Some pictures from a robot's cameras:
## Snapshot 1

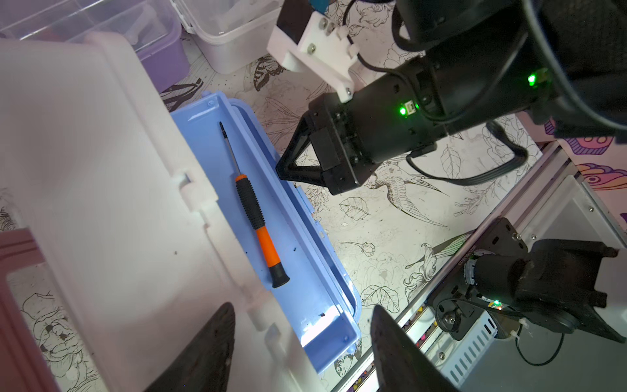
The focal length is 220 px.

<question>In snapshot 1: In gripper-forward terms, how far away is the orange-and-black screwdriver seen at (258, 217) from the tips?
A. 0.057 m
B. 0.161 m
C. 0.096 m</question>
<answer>B.</answer>
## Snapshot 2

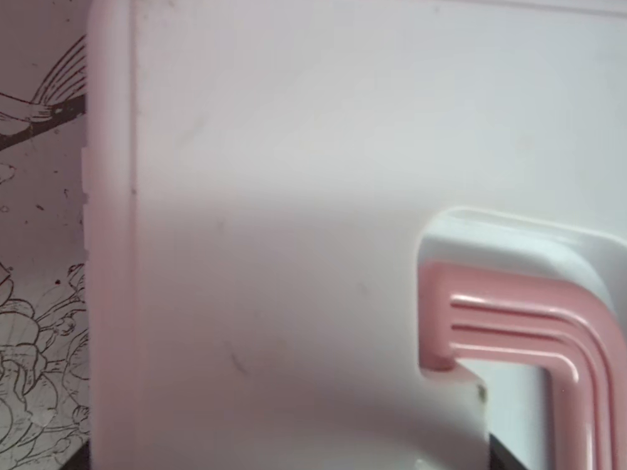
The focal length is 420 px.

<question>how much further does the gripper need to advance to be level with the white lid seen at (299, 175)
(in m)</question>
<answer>0.008 m</answer>
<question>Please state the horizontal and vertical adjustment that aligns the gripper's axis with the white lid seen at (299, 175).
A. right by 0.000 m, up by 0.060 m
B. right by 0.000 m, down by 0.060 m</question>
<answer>A.</answer>
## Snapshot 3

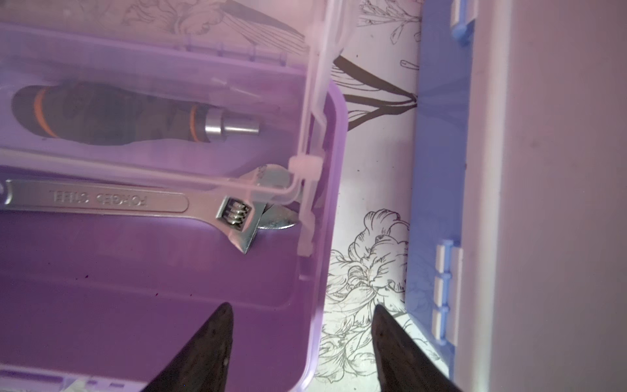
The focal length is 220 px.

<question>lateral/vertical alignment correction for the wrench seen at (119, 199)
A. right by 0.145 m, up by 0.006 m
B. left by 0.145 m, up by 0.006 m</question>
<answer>B.</answer>
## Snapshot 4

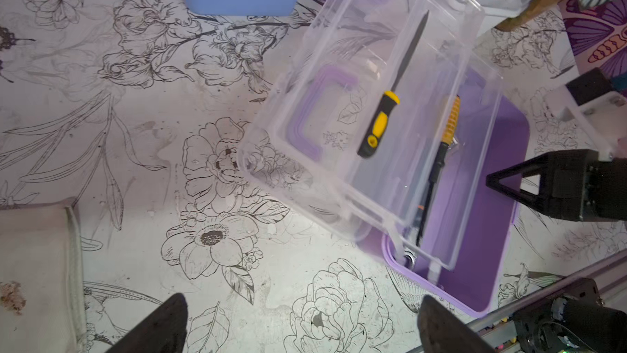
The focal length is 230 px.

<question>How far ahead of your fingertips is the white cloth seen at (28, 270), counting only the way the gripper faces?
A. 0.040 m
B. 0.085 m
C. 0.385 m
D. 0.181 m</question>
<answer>B.</answer>
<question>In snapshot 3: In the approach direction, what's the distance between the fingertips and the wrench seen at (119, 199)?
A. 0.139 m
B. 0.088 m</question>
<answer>B.</answer>
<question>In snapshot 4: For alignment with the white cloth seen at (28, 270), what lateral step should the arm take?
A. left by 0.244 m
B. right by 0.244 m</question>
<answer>A.</answer>
